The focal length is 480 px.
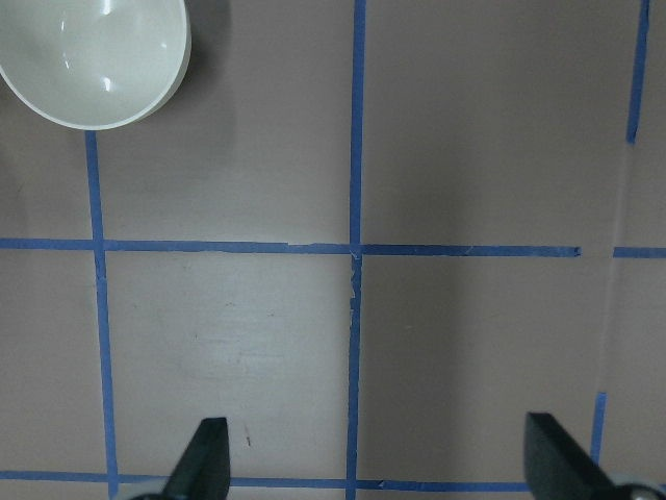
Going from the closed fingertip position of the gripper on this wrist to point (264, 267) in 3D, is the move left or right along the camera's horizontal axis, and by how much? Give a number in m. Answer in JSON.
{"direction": "left", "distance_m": 0.079}

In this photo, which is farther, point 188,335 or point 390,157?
point 188,335

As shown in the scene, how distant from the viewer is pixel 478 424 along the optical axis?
47.4cm

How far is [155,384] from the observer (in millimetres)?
473

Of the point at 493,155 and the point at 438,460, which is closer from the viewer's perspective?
the point at 493,155

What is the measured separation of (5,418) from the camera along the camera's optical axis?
0.481m

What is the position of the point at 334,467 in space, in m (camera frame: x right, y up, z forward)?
(-0.001, -0.216, 0.484)

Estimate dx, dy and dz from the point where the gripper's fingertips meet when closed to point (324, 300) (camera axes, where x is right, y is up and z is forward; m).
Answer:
(-0.023, 0.012, 0.296)

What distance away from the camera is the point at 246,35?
421 millimetres

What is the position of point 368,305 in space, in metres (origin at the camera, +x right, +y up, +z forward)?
(0.031, -0.051, 0.457)

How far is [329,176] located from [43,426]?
379 millimetres

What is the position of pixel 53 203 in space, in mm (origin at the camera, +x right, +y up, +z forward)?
(-262, 45, 447)

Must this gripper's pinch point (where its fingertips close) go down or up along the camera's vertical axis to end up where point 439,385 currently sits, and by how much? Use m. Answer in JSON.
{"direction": "down", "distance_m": 0.073}

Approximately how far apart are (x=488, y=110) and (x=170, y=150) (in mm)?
287

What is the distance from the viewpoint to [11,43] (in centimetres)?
37.4

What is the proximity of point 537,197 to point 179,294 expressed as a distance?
34.4cm

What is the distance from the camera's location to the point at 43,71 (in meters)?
0.395

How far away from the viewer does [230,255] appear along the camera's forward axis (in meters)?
0.451

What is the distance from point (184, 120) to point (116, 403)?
0.284 meters

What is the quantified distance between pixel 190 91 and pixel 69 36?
111 millimetres

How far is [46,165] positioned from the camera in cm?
44.2

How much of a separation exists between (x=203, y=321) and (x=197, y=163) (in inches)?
5.87

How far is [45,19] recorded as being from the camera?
39.7cm

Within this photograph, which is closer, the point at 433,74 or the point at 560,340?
the point at 433,74

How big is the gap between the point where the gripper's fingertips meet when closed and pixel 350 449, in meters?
0.350
